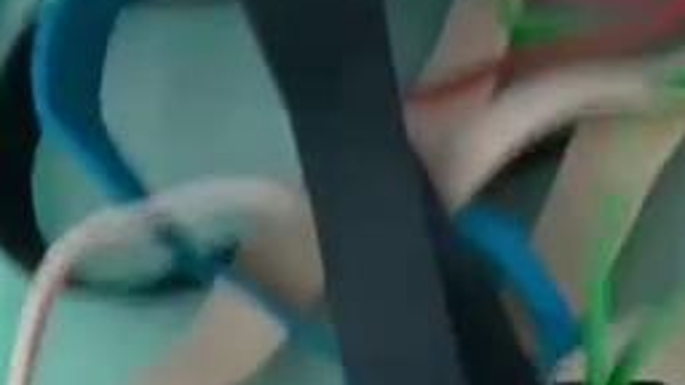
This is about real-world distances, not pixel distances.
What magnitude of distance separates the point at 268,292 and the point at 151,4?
0.206ft

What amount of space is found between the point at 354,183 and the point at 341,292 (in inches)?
0.55

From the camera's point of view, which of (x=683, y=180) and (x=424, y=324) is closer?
(x=424, y=324)

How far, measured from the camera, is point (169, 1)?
174 mm

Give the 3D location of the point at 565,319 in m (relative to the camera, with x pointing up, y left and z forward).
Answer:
(-0.019, -0.034, 0.127)

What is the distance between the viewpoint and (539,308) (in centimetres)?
12.6

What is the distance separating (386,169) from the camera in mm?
111

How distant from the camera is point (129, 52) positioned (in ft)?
0.573

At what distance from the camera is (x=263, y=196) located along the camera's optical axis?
5.79 inches

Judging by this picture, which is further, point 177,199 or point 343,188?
point 177,199

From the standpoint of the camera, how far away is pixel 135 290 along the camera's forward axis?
6.47 inches

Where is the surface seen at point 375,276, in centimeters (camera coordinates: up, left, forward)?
(-1.1, -0.5, 11.1)

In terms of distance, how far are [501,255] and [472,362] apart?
0.072ft

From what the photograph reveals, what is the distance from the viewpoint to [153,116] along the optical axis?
17.2 cm

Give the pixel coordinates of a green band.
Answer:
(600, 343)

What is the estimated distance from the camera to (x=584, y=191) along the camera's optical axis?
0.135 m

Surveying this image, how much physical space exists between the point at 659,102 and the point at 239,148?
76 mm

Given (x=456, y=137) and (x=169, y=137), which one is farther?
(x=169, y=137)
